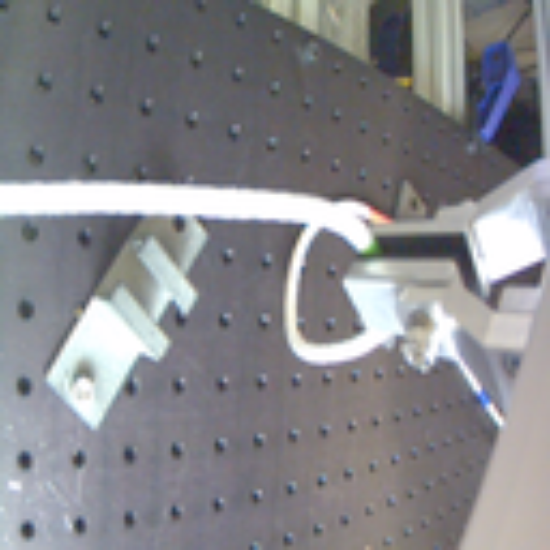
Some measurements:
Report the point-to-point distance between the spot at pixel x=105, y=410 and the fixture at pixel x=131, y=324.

~39 millimeters

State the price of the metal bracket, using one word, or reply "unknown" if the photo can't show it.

Unknown

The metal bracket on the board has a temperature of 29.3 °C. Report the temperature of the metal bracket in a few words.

It is 29.3 °C.

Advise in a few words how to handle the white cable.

Hold gently; avoid sharp bends.

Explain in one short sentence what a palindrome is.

A palindrome is a word or phrase that reads the same forwards and backwards.

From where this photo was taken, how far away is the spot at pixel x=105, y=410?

Roughly 194 millimeters from the viewpoint.

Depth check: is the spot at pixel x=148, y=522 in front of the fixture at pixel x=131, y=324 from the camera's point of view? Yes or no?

No

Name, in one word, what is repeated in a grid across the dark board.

Holes

